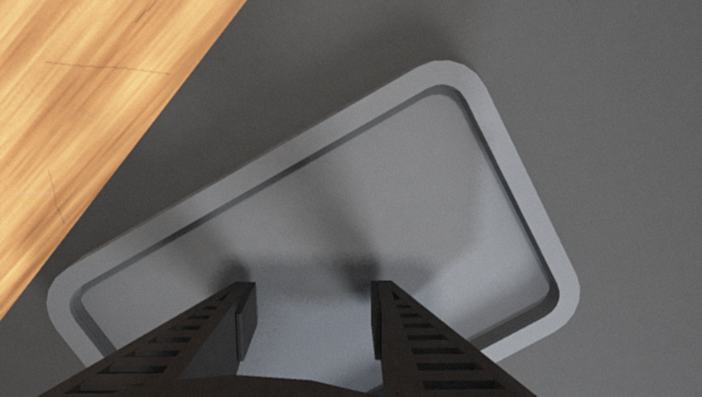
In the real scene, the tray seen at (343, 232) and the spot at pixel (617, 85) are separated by 4 inches, point to point.
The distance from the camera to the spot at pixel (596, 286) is 7 inches.
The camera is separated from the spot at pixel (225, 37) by 6 inches.
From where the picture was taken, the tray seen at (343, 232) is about 6 inches away.
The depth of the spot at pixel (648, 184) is 7 inches.
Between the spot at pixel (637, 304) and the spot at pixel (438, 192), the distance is 3 inches.
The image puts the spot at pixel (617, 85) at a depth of 6 inches.
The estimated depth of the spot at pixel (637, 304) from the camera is 7 inches.
